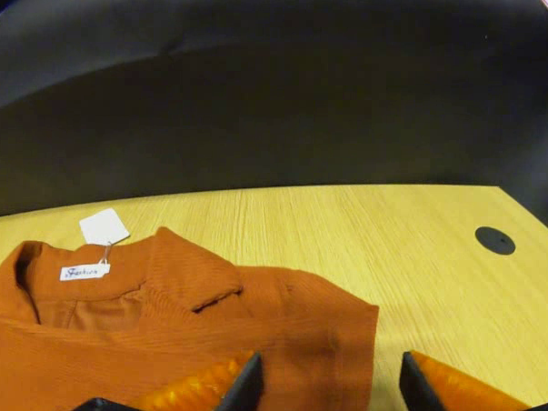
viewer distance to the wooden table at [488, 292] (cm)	20.3
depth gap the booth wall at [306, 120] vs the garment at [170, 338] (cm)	12.6
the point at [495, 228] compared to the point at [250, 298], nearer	point at [250, 298]
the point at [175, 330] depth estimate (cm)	18.0
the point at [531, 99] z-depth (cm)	26.9
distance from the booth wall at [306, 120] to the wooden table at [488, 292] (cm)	27.0
